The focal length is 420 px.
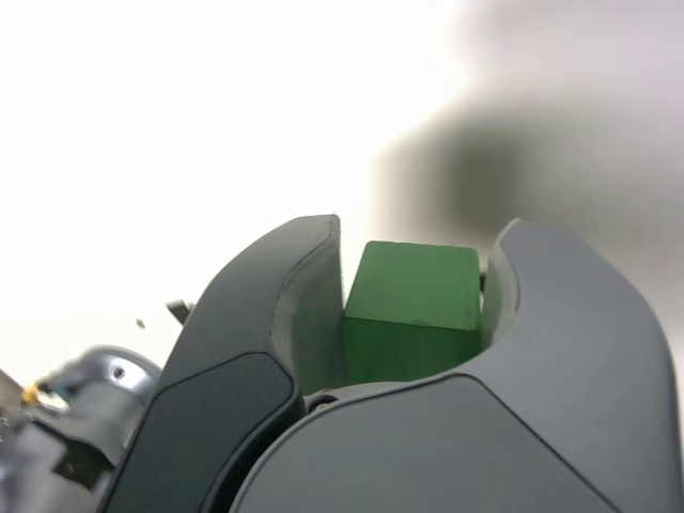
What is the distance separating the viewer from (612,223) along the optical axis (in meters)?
0.234

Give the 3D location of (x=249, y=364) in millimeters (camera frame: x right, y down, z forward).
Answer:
(-16, 19, 73)

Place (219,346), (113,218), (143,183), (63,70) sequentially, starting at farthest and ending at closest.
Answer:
(113,218), (143,183), (63,70), (219,346)

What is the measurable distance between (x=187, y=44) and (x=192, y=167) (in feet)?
0.238

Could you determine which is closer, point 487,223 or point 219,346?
point 219,346

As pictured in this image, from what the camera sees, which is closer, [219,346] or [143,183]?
[219,346]

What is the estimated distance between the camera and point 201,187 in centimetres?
27.2

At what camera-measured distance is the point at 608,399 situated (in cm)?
5.6

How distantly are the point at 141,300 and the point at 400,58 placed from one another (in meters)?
0.279

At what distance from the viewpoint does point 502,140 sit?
21.9cm

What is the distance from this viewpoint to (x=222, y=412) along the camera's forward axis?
0.216 ft

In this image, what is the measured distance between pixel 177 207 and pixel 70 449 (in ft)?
0.730

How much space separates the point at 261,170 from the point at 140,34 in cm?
9.5

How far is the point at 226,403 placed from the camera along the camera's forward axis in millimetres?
67

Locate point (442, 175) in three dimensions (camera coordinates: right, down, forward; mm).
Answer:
(59, -46, 237)

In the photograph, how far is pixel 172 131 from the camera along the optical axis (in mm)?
253

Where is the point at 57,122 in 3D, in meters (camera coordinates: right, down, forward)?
(-0.180, -0.086, 0.265)

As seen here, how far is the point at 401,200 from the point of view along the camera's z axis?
0.251m

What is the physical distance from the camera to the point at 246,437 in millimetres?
62

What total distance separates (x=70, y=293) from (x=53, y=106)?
0.173 m

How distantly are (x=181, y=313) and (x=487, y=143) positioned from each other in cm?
27.0

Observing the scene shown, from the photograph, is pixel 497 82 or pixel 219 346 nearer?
pixel 219 346

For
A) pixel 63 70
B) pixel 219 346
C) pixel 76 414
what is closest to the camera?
pixel 219 346
